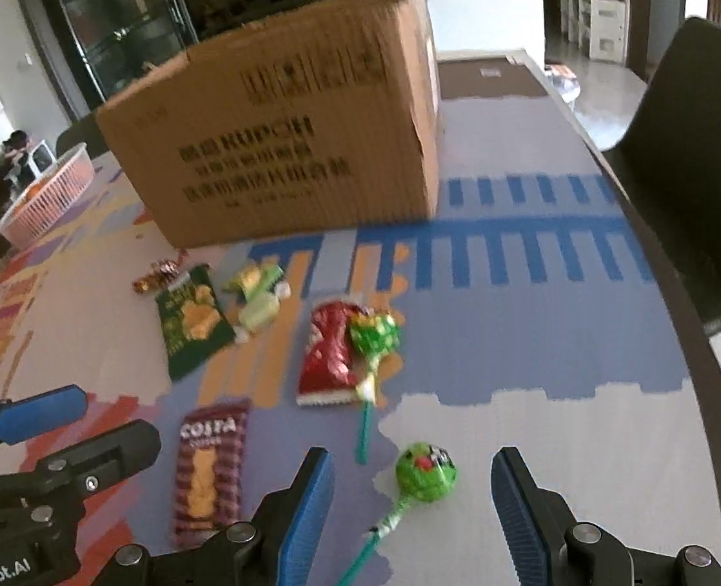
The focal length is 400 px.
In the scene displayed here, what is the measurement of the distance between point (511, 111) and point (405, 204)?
8.66 inches

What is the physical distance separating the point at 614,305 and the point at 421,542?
0.534ft

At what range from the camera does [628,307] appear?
187 mm

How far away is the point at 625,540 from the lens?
113mm

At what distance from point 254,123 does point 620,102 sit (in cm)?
263.5

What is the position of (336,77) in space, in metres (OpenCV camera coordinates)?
(-0.016, -0.117, 0.194)

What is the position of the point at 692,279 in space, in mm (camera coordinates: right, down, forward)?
(482, -41, 437)

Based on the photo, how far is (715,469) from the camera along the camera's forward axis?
0.115 m

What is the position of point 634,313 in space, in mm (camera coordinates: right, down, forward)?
(151, 7, 183)

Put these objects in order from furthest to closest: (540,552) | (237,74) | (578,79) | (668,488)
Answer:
(578,79), (237,74), (668,488), (540,552)

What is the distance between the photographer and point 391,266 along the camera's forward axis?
25.1 cm

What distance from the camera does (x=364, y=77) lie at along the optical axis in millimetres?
191

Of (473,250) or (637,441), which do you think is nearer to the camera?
(637,441)

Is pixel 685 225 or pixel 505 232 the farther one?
pixel 685 225

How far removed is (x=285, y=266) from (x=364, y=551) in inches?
7.64

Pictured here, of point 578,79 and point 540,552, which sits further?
point 578,79

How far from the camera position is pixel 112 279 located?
0.348 metres

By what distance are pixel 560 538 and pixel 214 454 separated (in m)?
0.172

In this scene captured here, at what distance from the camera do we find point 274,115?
21.9cm

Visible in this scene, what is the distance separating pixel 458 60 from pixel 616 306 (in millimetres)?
511

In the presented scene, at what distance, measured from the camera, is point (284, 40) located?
0.591ft

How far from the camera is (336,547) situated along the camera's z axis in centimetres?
14.7

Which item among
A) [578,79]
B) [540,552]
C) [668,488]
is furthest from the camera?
[578,79]
